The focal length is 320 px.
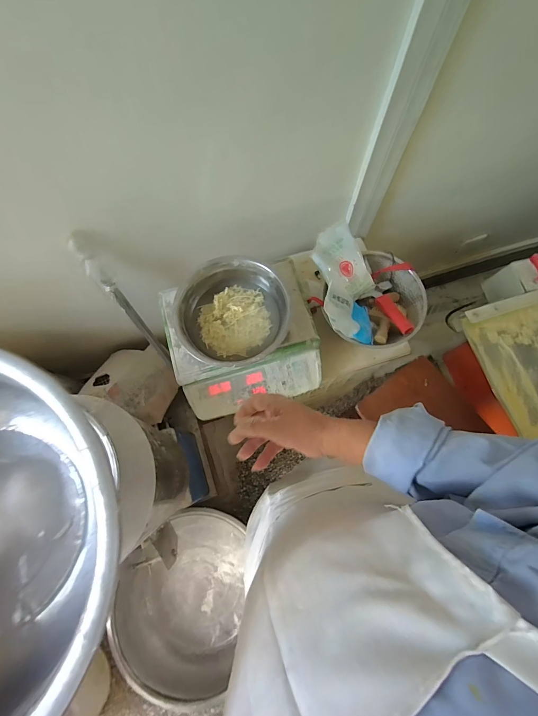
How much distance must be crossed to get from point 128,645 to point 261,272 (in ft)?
4.047

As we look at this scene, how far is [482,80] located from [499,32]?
0.125m

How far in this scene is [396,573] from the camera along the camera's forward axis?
22.5 cm

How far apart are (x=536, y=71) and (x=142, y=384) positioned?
165.5 cm

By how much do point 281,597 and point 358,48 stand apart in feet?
2.461

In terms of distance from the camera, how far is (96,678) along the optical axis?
42.51 inches

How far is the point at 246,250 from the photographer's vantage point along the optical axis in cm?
91.2

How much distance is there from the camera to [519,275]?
0.877 m

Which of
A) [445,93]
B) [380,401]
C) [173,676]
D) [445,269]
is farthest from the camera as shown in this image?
[445,269]

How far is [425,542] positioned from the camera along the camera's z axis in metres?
0.235

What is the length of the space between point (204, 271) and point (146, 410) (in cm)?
54.3

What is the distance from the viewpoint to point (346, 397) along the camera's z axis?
4.463 ft

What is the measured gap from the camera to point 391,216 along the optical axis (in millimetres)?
1569

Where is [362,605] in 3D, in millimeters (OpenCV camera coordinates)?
(64, 170, 216)

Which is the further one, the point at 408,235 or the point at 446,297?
the point at 408,235

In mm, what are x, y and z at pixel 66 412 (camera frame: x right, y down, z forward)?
(-170, 45, 264)

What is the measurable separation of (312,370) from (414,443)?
422 mm

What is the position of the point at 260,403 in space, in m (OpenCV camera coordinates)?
(-0.011, 0.060, 0.412)

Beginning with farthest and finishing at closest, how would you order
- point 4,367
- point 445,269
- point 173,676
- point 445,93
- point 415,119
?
point 445,269, point 445,93, point 173,676, point 415,119, point 4,367

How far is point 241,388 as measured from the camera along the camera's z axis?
0.729 m

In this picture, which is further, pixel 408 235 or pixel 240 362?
pixel 408 235

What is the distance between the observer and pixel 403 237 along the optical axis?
1594 millimetres

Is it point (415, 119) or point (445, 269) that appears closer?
point (415, 119)
